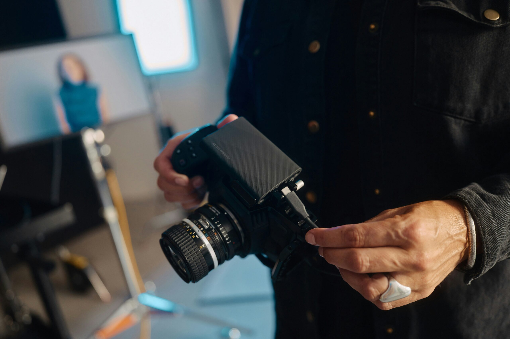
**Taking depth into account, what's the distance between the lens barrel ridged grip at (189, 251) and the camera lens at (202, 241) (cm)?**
1.7 centimetres

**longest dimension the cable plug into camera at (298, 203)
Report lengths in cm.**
4.8 centimetres

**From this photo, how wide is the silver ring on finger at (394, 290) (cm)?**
2.2 centimetres

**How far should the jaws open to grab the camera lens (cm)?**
6.1 centimetres

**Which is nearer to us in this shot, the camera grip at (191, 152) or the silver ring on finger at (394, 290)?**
the silver ring on finger

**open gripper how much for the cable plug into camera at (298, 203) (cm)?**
1.2 centimetres

